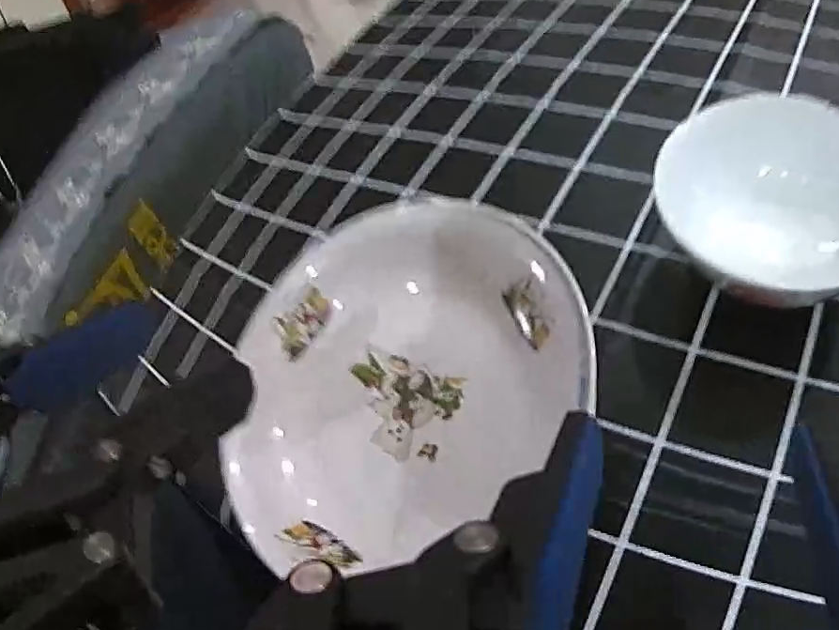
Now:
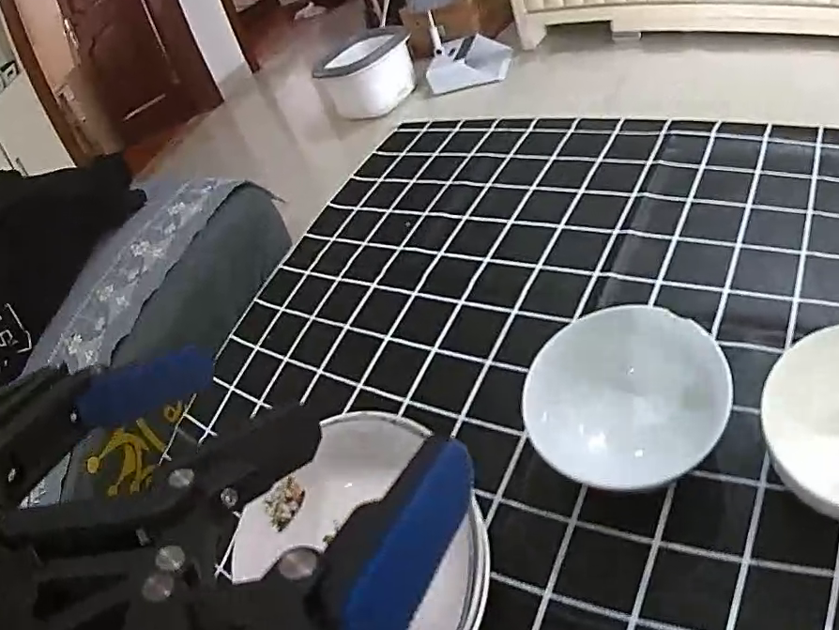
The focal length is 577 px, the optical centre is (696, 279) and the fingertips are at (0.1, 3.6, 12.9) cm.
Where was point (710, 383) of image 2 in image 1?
out of view
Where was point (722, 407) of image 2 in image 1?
out of view
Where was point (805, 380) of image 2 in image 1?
out of view
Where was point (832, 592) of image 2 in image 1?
out of view
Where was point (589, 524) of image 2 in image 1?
[715, 353]
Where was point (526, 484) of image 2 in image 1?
[630, 304]
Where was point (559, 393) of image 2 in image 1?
[698, 176]
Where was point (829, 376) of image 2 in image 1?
out of view
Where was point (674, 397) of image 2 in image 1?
[837, 195]
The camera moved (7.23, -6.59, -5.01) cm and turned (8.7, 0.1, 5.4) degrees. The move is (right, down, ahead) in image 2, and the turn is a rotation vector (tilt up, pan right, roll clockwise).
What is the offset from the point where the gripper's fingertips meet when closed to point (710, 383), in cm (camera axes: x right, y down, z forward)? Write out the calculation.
In image 1: out of view, so can't triangulate
Depth by eye ≈ 30.5 cm
Right of the camera = (x - centre x) * depth / focal length = (710 - 696) * 30.5 / 577 = 0.7 cm
Down from the camera = (y - centre y) * depth / focal length = (383 - 279) * 30.5 / 577 = 5.5 cm
Offset = (right, down, depth) - fingertips = (0.7, 5.5, 30.5) - (0.1, 3.6, 12.9) = (0.6, 1.9, 17.6) cm
Between the fingers? no
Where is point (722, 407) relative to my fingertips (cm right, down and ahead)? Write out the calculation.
In image 1: out of view, so can't triangulate
Depth by eye ≈ 28.7 cm
Right of the camera = (x - centre x) * depth / focal length = (722 - 696) * 28.7 / 577 = 1.3 cm
Down from the camera = (y - centre y) * depth / focal length = (407 - 279) * 28.7 / 577 = 6.4 cm
Offset = (right, down, depth) - fingertips = (1.3, 6.4, 28.7) - (0.1, 3.6, 12.9) = (1.2, 2.8, 15.8) cm
Between the fingers? no
